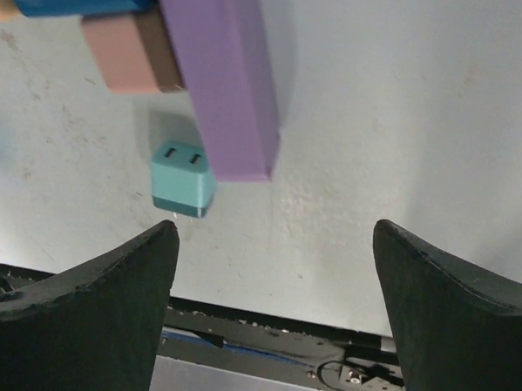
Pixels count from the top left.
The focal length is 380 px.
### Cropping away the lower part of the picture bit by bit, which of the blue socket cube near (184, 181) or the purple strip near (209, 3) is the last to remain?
the purple strip

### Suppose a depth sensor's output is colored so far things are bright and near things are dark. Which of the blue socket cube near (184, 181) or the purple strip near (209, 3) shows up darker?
the purple strip

